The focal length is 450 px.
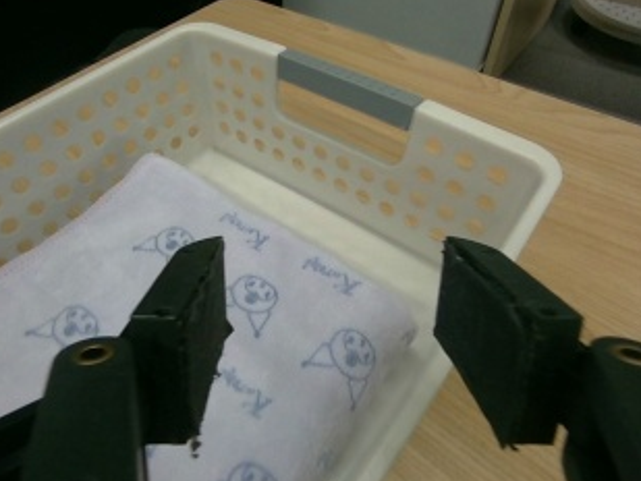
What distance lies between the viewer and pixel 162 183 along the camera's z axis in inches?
9.29

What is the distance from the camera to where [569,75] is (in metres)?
1.43

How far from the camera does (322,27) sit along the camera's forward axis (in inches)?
16.60

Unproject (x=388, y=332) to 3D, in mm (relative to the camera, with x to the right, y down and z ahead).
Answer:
(27, 37, 183)

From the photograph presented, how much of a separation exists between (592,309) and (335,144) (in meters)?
0.15

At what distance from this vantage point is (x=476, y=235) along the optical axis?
0.21 meters

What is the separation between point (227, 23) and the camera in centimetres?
42.8

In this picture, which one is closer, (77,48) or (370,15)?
(77,48)

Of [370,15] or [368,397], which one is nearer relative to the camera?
[368,397]

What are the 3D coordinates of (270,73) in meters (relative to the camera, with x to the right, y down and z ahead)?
(-0.026, -0.088, 0.236)

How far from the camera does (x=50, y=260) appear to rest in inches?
8.19

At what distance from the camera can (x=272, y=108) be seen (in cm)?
24.9

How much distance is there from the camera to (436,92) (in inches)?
13.92

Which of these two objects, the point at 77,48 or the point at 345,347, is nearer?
the point at 345,347

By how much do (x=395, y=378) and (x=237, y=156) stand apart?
6.71 inches

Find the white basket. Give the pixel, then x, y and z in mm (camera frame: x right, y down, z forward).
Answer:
(488, 158), at (69, -34, 189)

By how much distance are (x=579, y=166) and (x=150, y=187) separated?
0.870 ft

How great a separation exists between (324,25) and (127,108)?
251 mm
